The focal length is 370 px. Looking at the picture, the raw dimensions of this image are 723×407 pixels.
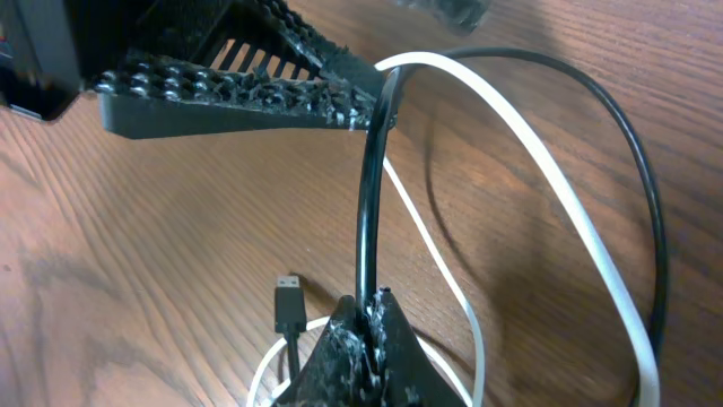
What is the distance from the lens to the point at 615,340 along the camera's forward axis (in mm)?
154

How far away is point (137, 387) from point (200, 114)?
0.19 m

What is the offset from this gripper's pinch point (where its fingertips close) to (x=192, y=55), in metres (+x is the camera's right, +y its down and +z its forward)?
(-0.045, -0.074, 0.004)

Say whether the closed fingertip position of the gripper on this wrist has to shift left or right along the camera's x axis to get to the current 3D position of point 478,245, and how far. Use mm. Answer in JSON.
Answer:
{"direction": "right", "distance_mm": 61}

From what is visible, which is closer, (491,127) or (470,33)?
(491,127)

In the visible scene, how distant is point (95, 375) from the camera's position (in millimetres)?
217

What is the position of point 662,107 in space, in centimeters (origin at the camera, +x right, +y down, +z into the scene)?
(15.5, -4.8, 18.5)

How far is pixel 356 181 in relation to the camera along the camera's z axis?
0.716ft

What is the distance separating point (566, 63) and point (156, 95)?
21.6 centimetres

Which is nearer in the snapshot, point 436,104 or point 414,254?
point 414,254

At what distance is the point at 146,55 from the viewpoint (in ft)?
0.30

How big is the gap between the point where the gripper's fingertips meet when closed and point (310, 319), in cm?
10.6

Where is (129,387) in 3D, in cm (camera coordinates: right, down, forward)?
(-13.1, 10.6, 20.8)

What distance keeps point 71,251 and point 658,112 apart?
377 mm

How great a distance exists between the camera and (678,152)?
175mm

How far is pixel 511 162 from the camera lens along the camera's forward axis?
0.20 meters

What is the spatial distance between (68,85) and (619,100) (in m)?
0.23

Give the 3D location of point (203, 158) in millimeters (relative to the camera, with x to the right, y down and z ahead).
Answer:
(-110, -31, 260)

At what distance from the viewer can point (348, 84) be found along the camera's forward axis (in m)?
0.11

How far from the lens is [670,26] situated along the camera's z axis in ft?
0.66

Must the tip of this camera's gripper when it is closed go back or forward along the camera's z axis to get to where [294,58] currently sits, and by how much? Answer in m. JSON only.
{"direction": "forward", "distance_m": 0.023}

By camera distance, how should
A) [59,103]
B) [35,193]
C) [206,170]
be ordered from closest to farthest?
1. [59,103]
2. [206,170]
3. [35,193]

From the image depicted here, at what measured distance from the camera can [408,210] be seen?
0.663 feet

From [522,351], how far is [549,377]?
1.4 centimetres

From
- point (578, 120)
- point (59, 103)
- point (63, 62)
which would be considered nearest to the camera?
point (63, 62)

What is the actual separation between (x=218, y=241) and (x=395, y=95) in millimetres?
160

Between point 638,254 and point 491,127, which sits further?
point 491,127
